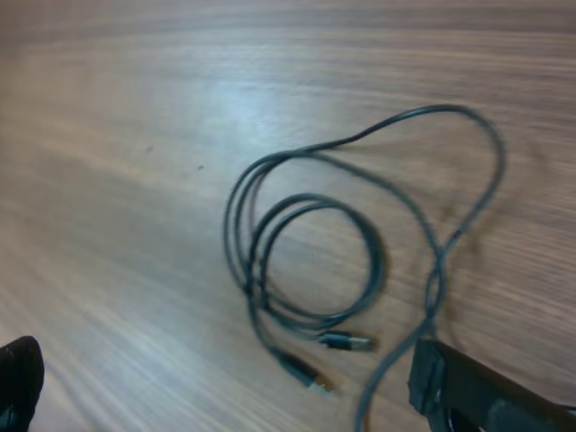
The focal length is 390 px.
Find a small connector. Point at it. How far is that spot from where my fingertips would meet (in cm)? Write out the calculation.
Where the fingertips would meet: at (231, 358), depth ≈ 9.5 cm
Small connector: at (345, 341), depth ≈ 26.2 cm
Forward = object depth - fingertip depth = 26.2 - 9.5 = 16.7 cm
Right of the fingertips ≈ 7.6 cm
Down from the fingertips ≈ 5.0 cm
Total distance = √(forward² + right² + down²) = √(16.7² + 7.6² + 5.0²) = 19.0 cm
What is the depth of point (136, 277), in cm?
37.4
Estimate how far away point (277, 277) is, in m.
0.294
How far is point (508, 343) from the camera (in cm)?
21.7
